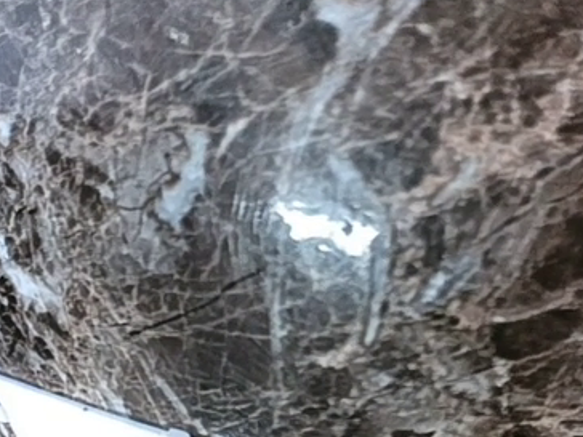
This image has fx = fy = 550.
<question>Distance of the spot at x=175, y=279 relative to the spot at x=144, y=146 in inches? Just the number.</question>
<answer>0.8</answer>
<question>How far away does the spot at x=252, y=412 sit from the point where this was shot in inches? Just the number.</question>
<answer>3.4</answer>
<question>Camera-to-spot at x=268, y=362 range in inches? Just the number.</question>
<answer>3.1</answer>
<question>Guess how far the spot at x=175, y=279 is from the lens. In inches, please. Just the number.</question>
<answer>3.2</answer>
<question>Say the depth of the spot at x=183, y=95. In inches, please. Just the number.</question>
<answer>2.7</answer>
<question>Is the spot at x=542, y=360 more than 5in from where the picture was taken? True or false?</question>
<answer>False</answer>
